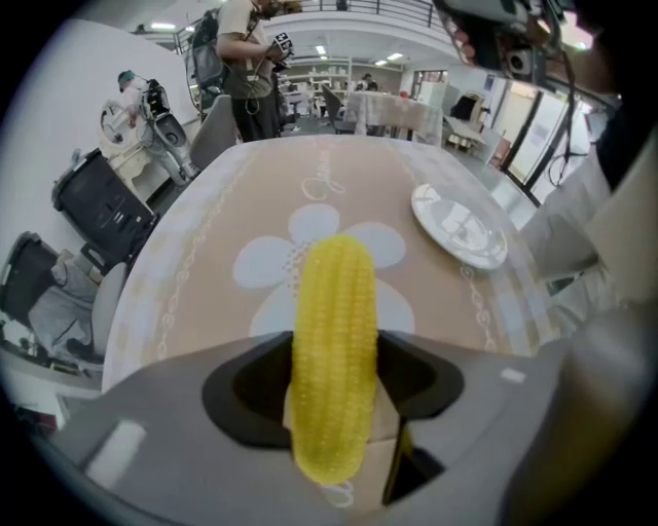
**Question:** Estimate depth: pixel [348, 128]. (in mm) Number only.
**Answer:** 1177

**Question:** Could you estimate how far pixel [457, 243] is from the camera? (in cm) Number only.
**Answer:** 15.0

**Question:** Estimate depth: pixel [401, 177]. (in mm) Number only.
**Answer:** 237

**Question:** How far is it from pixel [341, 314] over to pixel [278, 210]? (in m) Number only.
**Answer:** 0.155

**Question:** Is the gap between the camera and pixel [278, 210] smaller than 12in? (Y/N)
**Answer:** Y

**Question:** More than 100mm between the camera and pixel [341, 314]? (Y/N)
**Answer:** N

